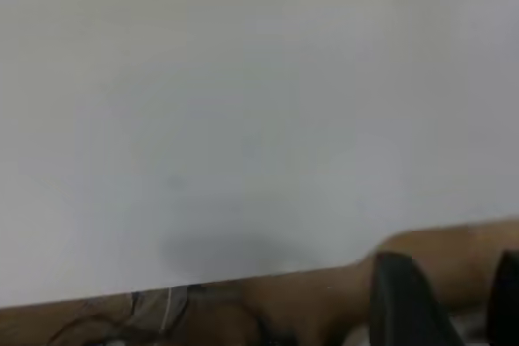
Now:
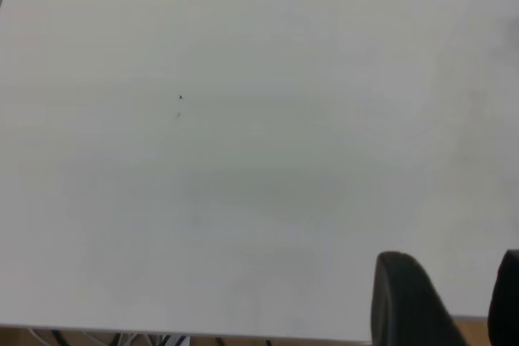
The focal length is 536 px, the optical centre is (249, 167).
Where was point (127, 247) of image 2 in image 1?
[109, 223]
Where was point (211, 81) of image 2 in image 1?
[144, 32]
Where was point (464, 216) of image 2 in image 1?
[412, 132]
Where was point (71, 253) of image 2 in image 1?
[59, 238]
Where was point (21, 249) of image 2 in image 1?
[12, 244]
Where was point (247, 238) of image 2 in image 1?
[216, 193]
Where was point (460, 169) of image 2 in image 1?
[405, 84]
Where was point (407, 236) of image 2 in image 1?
[361, 162]
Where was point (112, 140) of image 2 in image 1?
[63, 119]
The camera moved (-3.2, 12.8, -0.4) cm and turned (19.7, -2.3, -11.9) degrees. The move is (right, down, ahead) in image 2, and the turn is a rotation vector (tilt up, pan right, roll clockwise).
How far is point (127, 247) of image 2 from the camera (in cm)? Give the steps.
Same point in image 1: (109, 223)
Lens distortion: small
Corrected for the turn = (109, 223) rotated by (-19.7, 2.3, 11.9) degrees = (91, 389)
Disparity in y = 389 - 247 = 142 px
Pixels from centre = 389 - 167 = 222 px
Depth = (focal length * move down - pixels from centre * move ahead) / disparity = (536 * 12.8 - 222 * (-0.4)) / 142 = (6860.8 - (-88.8)) / 142 = 6949.6 / 142 = 48.9 cm
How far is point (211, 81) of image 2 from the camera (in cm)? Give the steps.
Same point in image 1: (144, 32)
Lens distortion: small
Corrected for the turn = (144, 32) rotated by (-19.7, 2.3, 11.9) degrees = (179, 202)
Disparity in y = 202 - 81 = 121 px
Pixels from centre = 202 - 167 = 35 px
Depth = (focal length * move down - pixels from centre * move ahead) / disparity = (536 * 12.8 - 35 * (-0.4)) / 121 = (6860.8 - (-14)) / 121 = 6874.8 / 121 = 56.8 cm
